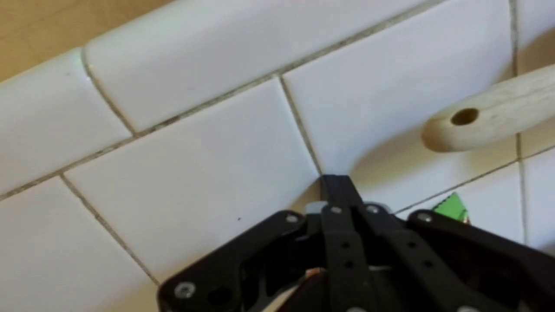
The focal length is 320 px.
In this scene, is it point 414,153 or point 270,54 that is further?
point 414,153

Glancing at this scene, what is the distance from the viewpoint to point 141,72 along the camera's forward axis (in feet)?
0.430

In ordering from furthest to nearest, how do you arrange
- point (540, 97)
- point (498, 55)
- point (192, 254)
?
point (192, 254) → point (498, 55) → point (540, 97)

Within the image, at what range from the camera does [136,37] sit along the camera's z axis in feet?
0.417

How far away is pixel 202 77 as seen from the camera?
0.136 metres

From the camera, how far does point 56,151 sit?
0.141 metres

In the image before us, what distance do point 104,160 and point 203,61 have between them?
6.5cm

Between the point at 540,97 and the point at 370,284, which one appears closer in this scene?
the point at 370,284

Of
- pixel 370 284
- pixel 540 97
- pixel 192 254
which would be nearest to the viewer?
pixel 370 284

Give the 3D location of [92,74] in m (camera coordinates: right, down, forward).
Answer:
(-0.076, -0.034, 0.129)

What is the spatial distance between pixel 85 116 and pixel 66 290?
0.106 meters

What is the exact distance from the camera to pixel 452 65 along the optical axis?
0.150 metres

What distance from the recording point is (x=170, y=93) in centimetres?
13.7

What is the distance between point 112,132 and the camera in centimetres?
14.1

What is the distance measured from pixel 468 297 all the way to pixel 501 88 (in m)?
0.097

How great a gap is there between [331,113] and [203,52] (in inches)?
2.51

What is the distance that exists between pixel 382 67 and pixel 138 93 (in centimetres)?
10.8

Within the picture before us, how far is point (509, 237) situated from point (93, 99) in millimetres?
253

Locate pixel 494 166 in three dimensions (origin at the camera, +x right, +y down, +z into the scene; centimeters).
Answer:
(12.2, 0.4, 18.1)

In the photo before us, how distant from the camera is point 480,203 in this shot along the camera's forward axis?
0.192m

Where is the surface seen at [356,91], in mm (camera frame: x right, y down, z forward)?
(36, -31, 149)

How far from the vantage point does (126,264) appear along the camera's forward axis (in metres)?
0.174

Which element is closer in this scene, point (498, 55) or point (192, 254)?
point (498, 55)
